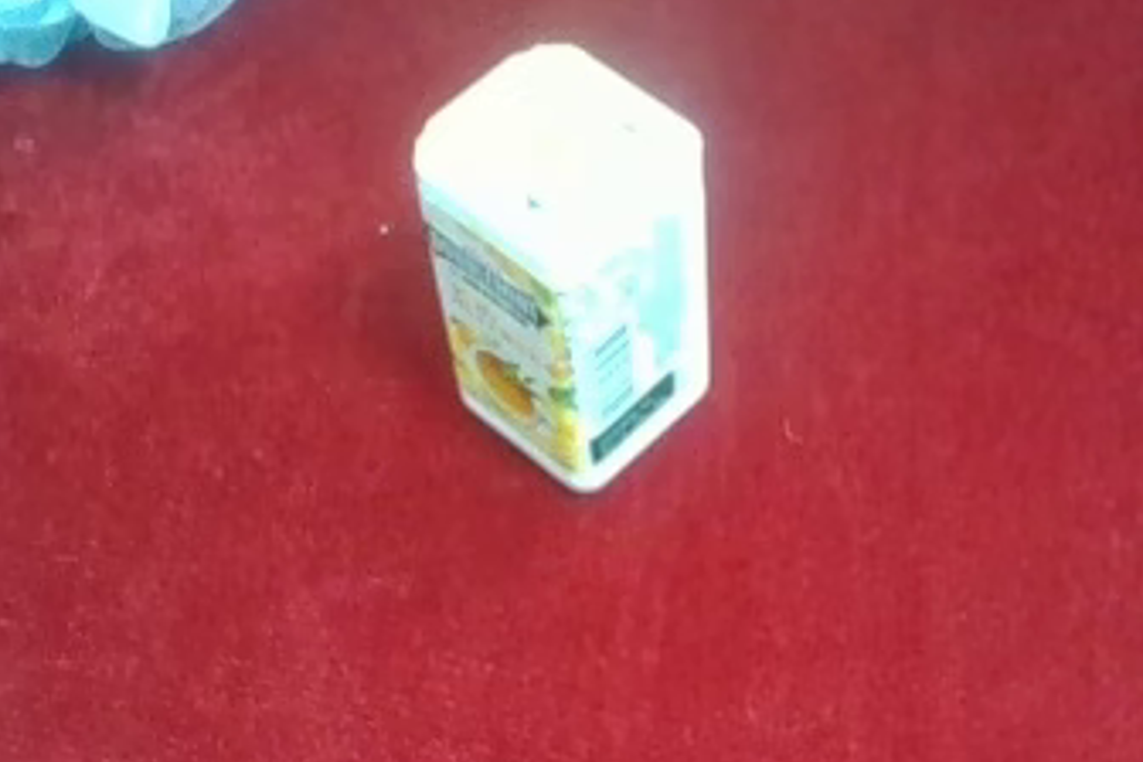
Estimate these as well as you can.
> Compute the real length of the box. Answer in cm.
~8.8cm.
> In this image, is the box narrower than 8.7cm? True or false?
True.
